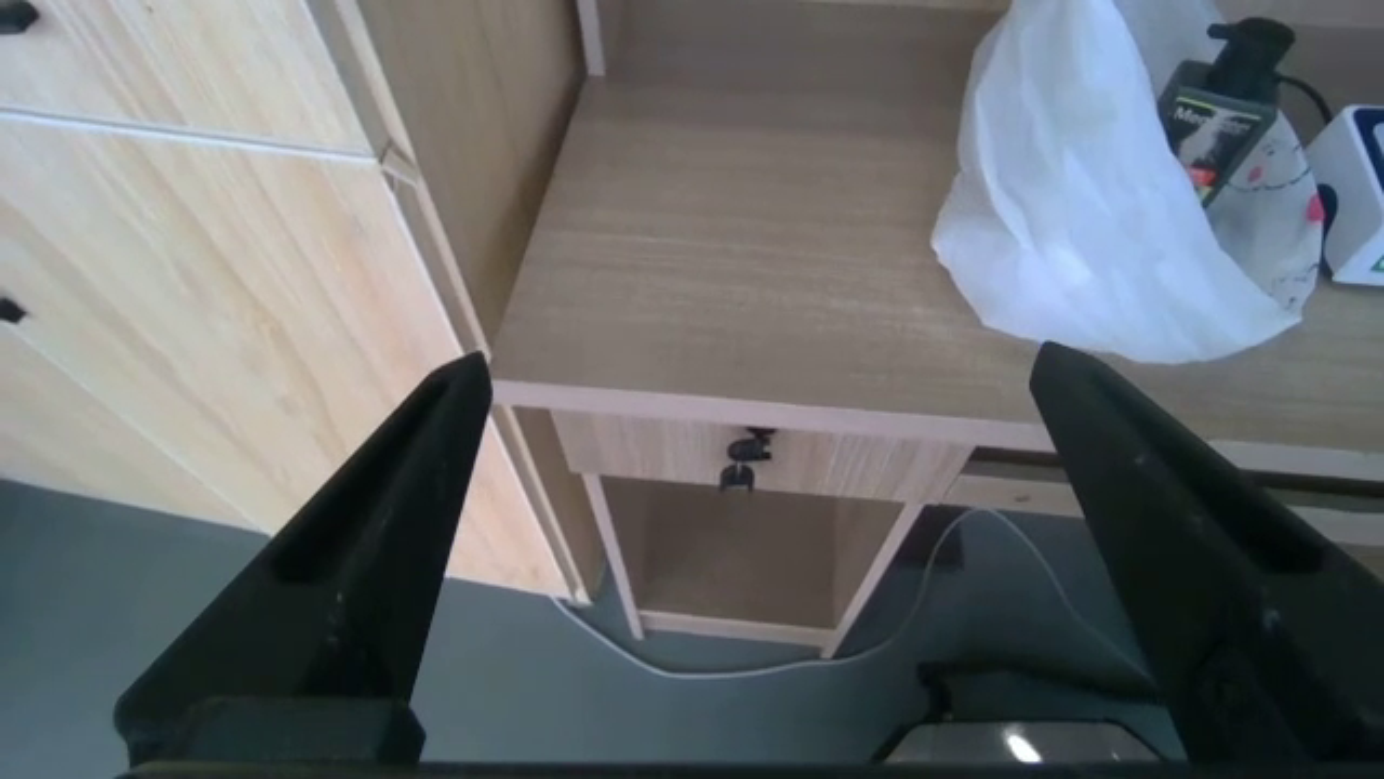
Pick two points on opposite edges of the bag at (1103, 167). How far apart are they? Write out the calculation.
Actual span: about 22.4 cm
Opposite edges: (961, 139), (1317, 210)
Span in pixels = sqrt((1317 - 961)^2 + (210 - 139)^2) = 363 px
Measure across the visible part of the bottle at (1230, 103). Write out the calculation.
Actual span: about 6.4 cm
Opposite edges: (1181, 65), (1265, 131)
Span in pixels = sqrt((1265 - 1181)^2 + (131 - 65)^2) = 107 px
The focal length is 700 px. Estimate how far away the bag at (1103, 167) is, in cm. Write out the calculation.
Distance = focal length * actual span / span in pixels = 700 * 22.4 / 363 = 43.2 cm
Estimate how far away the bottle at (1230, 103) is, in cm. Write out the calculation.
Distance = focal length * actual span / span in pixels = 700 * 6.4 / 107 = 41.9 cm
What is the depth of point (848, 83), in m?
0.59
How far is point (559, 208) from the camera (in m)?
0.51
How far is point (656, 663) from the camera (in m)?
1.00
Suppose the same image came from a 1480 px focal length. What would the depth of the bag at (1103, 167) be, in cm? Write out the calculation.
Distance = focal length * actual span / span in pixels = 1480 * 22.4 / 363 = 91.3 cm
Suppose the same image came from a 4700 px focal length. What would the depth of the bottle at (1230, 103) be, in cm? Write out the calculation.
Distance = focal length * actual span / span in pixels = 4700 * 6.4 / 107 = 281.1 cm
